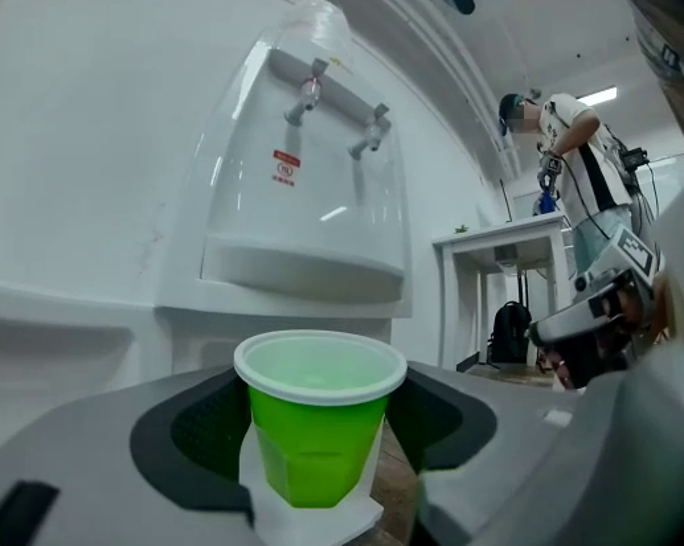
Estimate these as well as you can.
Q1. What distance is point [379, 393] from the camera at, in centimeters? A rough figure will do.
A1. 8 cm.

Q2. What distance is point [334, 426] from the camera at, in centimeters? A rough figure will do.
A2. 7 cm.

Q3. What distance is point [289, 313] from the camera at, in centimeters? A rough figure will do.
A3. 16 cm.

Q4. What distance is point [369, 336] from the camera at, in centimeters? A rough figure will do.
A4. 27 cm.

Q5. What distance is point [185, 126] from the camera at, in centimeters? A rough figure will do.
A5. 32 cm.

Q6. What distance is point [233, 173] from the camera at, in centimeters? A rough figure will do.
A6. 15 cm.

